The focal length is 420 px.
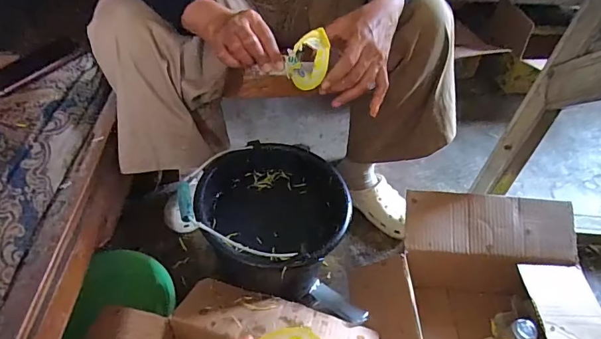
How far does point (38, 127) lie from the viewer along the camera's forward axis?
0.633 meters

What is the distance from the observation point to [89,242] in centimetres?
63.3

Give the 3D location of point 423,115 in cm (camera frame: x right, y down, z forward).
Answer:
(23.3, -10.1, 80.1)

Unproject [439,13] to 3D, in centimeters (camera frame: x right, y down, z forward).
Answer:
(22.6, -25.3, 68.8)

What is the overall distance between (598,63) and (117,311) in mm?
811

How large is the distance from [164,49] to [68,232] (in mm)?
308

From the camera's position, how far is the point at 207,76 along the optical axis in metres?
0.731

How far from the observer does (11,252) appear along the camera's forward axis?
522 millimetres

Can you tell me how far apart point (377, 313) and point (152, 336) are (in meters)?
0.369

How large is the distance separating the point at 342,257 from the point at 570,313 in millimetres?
419

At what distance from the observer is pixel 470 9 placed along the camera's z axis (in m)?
1.407

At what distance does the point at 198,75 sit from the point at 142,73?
9.4 centimetres

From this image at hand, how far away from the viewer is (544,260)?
30.90 inches

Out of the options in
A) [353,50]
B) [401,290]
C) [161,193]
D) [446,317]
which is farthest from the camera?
[161,193]

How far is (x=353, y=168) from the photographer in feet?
3.238

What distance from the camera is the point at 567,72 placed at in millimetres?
662

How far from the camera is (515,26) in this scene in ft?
4.330

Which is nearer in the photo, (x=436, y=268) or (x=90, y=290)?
(x=90, y=290)

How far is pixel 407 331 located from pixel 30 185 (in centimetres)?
60.3

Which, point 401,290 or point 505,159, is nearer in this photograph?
point 401,290

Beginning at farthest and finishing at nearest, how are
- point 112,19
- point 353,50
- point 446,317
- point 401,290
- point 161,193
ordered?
point 161,193 → point 446,317 → point 401,290 → point 112,19 → point 353,50

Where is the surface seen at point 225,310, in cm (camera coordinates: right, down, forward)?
(-12.3, 23.2, 69.7)

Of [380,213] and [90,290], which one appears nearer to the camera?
[90,290]
